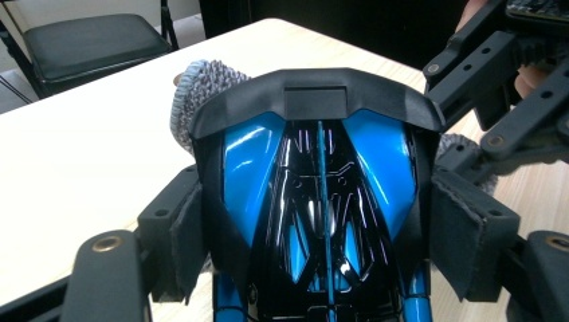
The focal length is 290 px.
camera range gap pixel (503, 12) over pixel (396, 220) (cm):
5.3
camera range gap pixel (61, 15) over pixel (395, 120) (cm):
115.5
camera range gap pixel (232, 42) over pixel (42, 156) (cm):
19.6
pixel (227, 61) depth (cm):
42.4
